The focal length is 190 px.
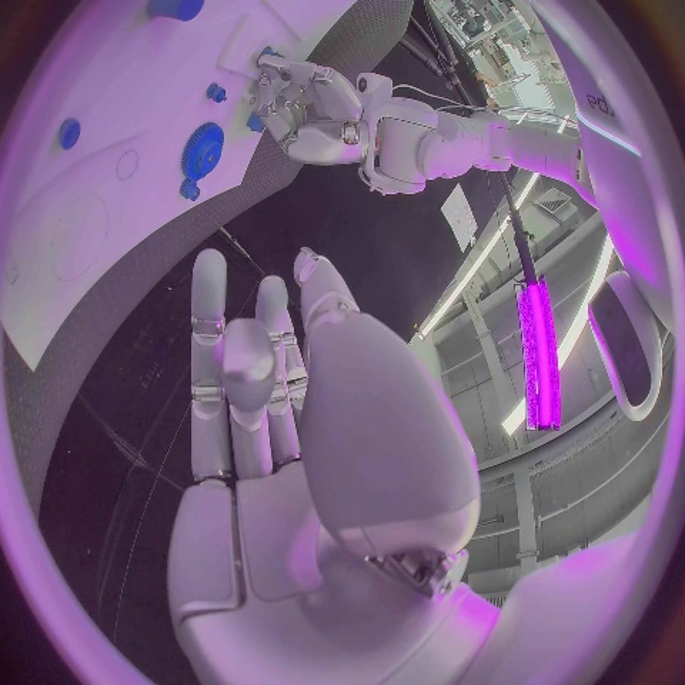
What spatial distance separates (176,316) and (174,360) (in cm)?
15.5

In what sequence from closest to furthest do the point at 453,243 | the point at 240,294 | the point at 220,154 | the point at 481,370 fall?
the point at 220,154 → the point at 240,294 → the point at 453,243 → the point at 481,370

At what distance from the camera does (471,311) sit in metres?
2.341

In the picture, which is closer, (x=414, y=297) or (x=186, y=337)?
(x=186, y=337)

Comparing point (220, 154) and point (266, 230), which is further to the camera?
point (266, 230)

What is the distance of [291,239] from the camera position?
101.6 centimetres

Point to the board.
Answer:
[72,244]

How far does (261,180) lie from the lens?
400mm

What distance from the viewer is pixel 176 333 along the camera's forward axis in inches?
24.29

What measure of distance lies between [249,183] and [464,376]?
10.299 feet

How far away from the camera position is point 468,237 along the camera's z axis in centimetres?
104.3

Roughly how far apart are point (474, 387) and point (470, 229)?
2095mm

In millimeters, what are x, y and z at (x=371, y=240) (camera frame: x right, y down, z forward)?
(199, -474, 1065)

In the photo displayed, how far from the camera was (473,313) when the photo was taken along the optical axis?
2307 mm

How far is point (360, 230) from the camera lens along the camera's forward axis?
103.8cm

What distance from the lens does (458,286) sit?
222.2 cm

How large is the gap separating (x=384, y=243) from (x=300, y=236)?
19.43 inches

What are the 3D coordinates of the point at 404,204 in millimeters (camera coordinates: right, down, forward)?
(391, -641, 985)
